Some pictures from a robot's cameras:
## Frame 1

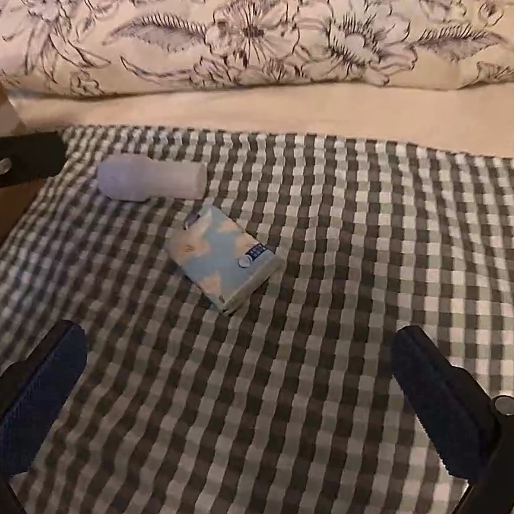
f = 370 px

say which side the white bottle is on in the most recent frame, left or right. Left.
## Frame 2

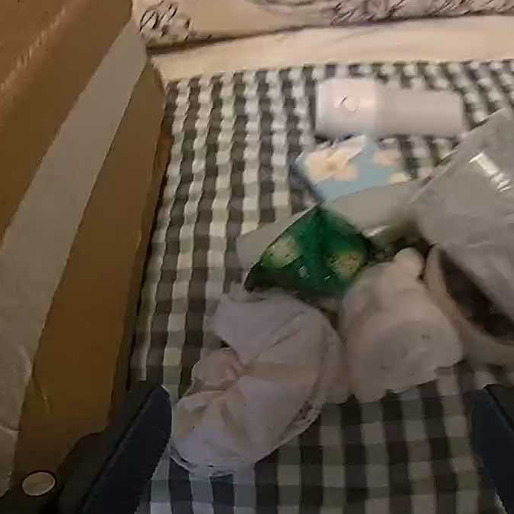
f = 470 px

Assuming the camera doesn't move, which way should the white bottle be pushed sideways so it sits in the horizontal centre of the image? Left.
